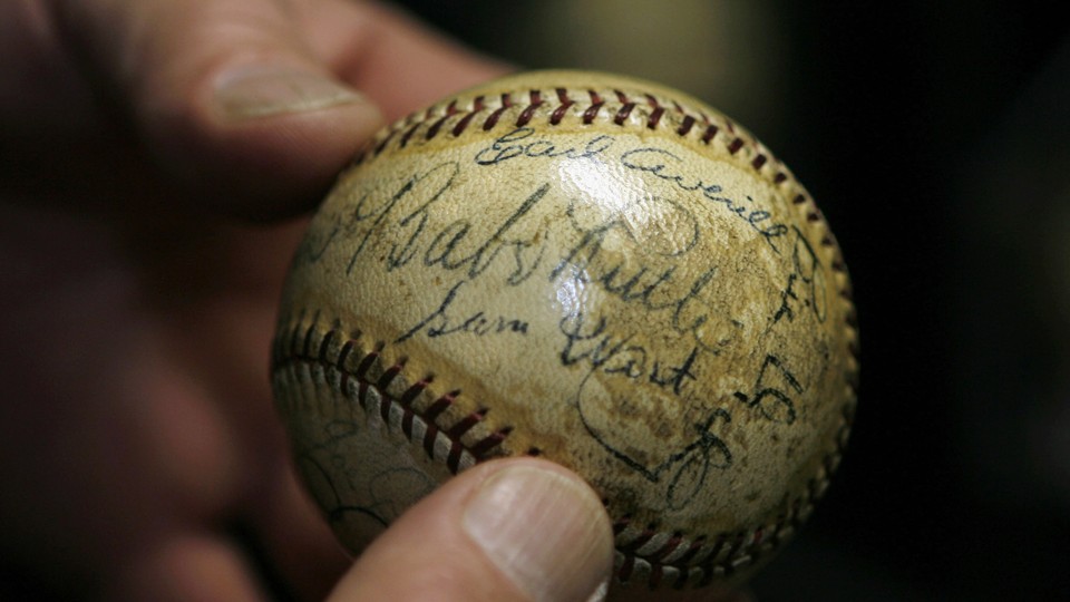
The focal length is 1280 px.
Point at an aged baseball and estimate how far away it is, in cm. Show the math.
Location: (575, 321)
Opposite edges: (290, 272), (856, 370)
Span in the image = sqrt((856 - 290)^2 + (370 - 272)^2) = 574 px
Physical span: about 7.3 cm
Depth = focal length * physical span / span in the image = 1280 * 7.3 / 574 = 16.3 cm
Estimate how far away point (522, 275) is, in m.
0.156
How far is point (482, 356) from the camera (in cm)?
15.6
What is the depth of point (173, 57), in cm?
18.9
